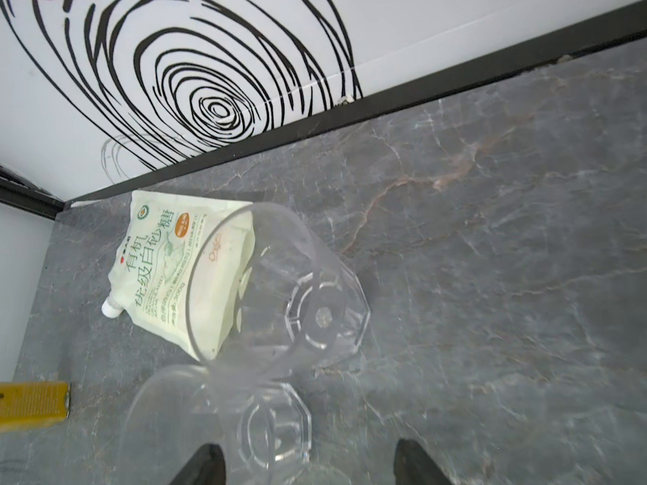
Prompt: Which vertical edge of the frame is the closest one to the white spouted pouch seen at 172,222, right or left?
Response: left

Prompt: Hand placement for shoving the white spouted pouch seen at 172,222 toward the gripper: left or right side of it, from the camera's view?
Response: left

